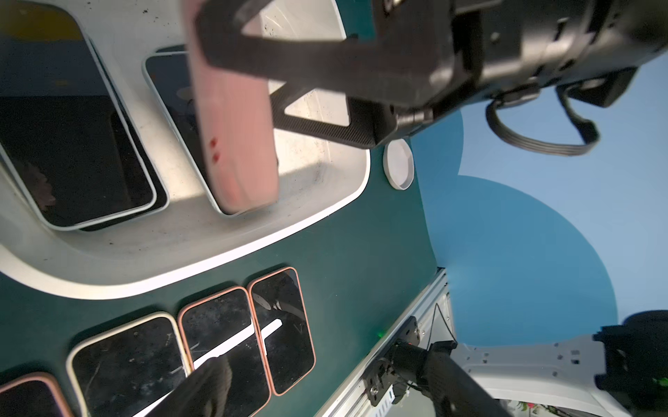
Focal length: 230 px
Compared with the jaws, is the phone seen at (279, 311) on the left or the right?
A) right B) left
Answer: B
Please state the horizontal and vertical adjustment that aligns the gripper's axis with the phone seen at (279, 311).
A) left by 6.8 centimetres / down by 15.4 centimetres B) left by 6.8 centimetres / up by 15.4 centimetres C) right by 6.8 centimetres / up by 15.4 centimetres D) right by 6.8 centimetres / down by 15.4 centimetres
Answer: A
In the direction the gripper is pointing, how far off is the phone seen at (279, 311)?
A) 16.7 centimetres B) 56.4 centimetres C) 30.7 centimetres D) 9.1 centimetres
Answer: A
